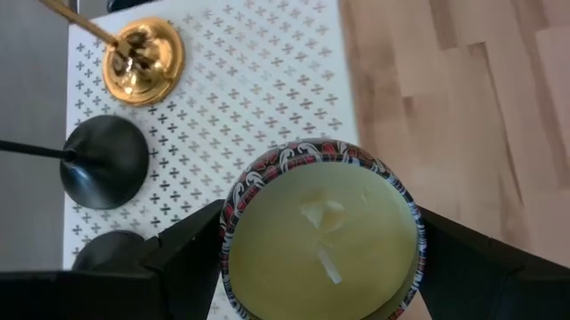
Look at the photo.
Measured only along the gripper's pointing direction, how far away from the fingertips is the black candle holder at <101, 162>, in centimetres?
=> Something like 7.8 centimetres.
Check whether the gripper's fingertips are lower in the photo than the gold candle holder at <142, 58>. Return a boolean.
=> True.
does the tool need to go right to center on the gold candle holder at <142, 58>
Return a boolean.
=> false
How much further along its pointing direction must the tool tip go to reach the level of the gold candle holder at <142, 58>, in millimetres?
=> It's 110 millimetres.
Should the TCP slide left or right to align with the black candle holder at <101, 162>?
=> For the black candle holder at <101, 162>, it's left.
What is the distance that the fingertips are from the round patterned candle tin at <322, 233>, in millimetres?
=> The gap is 11 millimetres.
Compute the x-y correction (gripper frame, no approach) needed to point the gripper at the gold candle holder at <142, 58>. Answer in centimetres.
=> It's 10.9 centimetres left and 5.6 centimetres up in the gripper's frame.
